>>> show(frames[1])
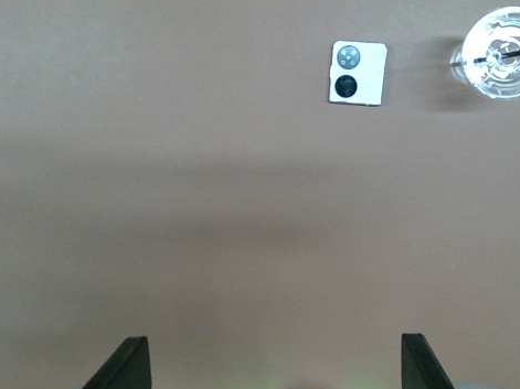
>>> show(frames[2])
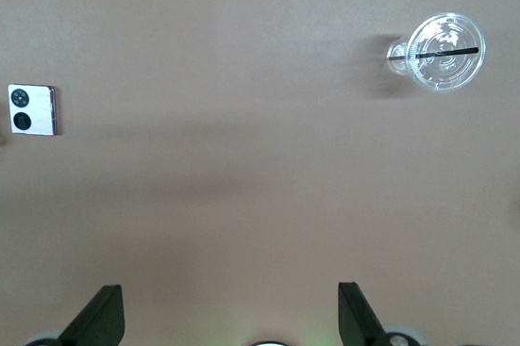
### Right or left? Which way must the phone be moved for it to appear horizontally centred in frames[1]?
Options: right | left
left

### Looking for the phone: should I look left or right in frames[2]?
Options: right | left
left

